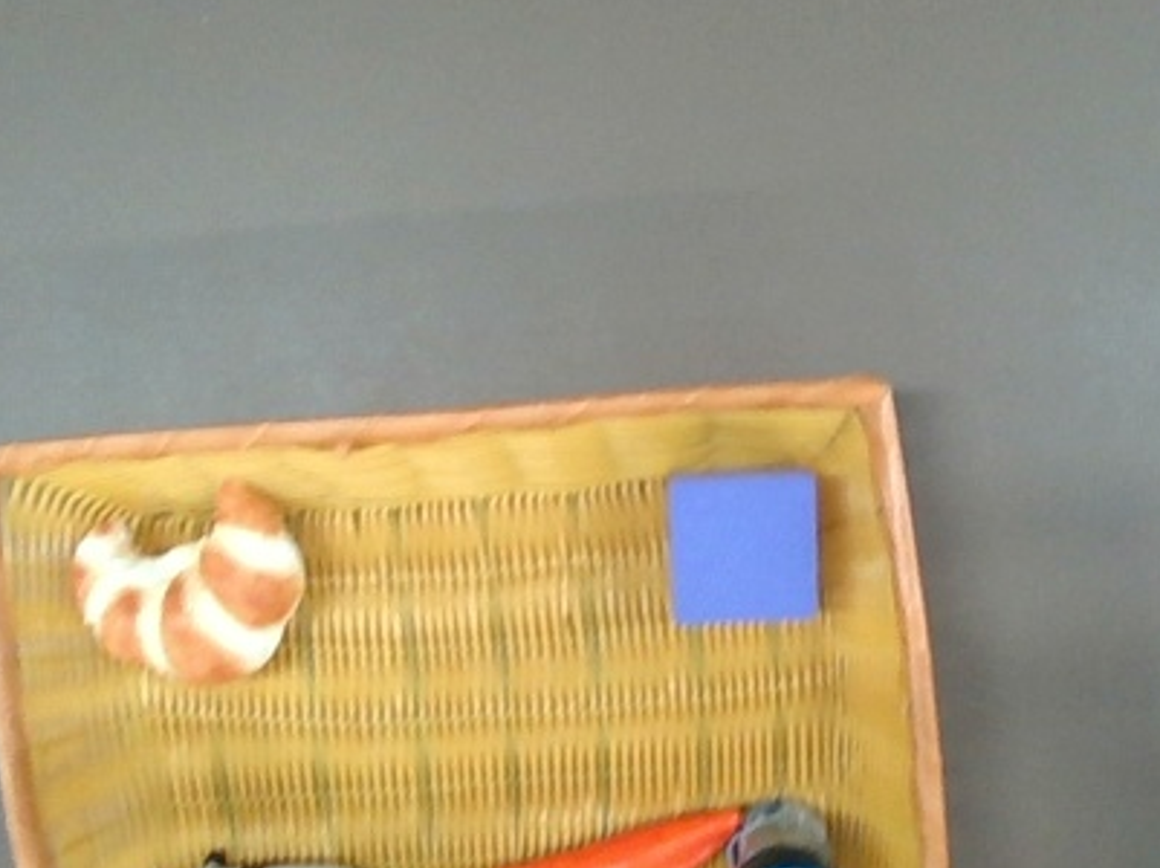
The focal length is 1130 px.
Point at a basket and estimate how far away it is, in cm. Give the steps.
Pixel: (484, 698)
Endpoints: (0, 776), (931, 702)
Size in pixels = √((931 − 0)² + (776 − 702)²) = 934 px
True size ≈ 39.5 cm
Depth = focal length × true size ÷ size in pixels = 1130 × 39.5 ÷ 934 = 47.8 cm
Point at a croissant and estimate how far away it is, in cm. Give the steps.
Pixel: (201, 611)
Endpoints: (94, 629), (298, 556)
Size in pixels = √((298 − 94)² + (629 − 556)²) = 217 px
True size ≈ 9.5 cm
Depth = focal length × true size ÷ size in pixels = 1130 × 9.5 ÷ 217 = 49.5 cm
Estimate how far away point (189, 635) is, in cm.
47.9
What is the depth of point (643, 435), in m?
0.48
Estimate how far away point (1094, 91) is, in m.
0.52
